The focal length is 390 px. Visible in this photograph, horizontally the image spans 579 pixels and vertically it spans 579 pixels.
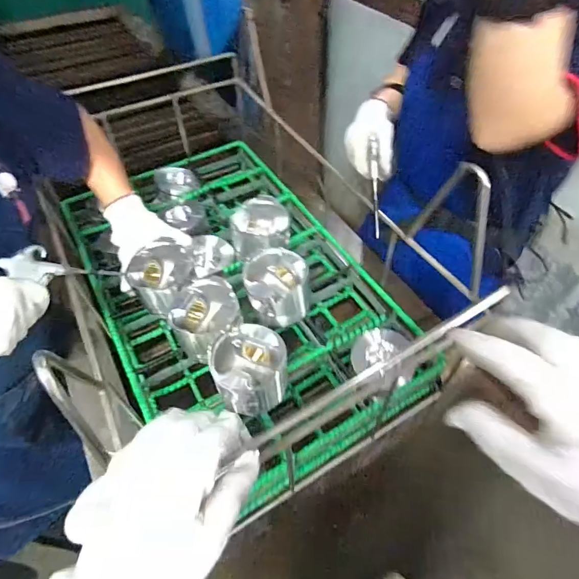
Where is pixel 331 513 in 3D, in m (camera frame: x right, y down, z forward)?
(0.129, 0.671, 1.178)

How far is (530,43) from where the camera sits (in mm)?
344

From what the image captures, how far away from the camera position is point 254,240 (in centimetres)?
75.9

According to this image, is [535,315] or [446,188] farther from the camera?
[535,315]

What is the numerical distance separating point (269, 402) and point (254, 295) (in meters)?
0.182

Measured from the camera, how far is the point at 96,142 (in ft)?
2.358

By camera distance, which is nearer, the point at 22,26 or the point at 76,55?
the point at 22,26

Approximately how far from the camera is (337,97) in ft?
4.964

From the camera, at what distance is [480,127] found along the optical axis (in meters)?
0.431

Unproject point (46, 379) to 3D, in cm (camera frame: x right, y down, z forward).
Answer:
(-18.6, 6.9, 31.2)

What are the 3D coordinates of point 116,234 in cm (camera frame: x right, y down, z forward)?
(-31.9, -10.1, 74.6)

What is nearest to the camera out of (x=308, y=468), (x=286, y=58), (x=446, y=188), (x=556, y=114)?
(x=556, y=114)

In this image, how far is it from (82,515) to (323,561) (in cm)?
108.5

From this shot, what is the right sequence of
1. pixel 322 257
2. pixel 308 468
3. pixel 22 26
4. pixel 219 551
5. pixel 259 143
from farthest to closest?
1. pixel 22 26
2. pixel 259 143
3. pixel 322 257
4. pixel 308 468
5. pixel 219 551

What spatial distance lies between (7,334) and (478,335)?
0.524m

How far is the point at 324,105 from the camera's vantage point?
1.555m

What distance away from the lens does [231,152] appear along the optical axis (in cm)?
115.4

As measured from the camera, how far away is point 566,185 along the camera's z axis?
3.228ft

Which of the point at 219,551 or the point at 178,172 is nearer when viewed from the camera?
the point at 219,551

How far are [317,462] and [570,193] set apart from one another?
0.917 metres

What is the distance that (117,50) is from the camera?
1722mm

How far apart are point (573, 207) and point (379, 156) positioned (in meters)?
0.659

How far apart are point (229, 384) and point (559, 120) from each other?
528 millimetres
